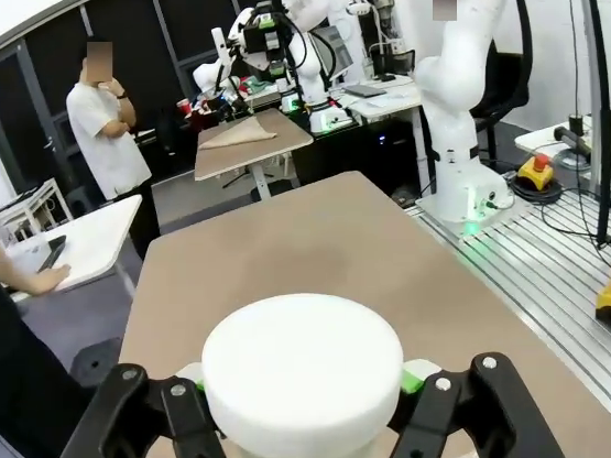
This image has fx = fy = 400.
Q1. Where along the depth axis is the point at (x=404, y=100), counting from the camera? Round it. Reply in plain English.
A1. The point at (x=404, y=100) sits about 2.0 m away.

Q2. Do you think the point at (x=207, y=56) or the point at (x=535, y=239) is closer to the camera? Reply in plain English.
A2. The point at (x=535, y=239) is closer.

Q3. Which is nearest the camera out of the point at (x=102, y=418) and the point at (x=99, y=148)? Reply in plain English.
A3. The point at (x=102, y=418), I think.

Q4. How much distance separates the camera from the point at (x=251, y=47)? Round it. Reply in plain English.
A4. 0.7 m, roughly.

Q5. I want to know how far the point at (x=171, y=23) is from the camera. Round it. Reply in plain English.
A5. I'd say 4.2 m.

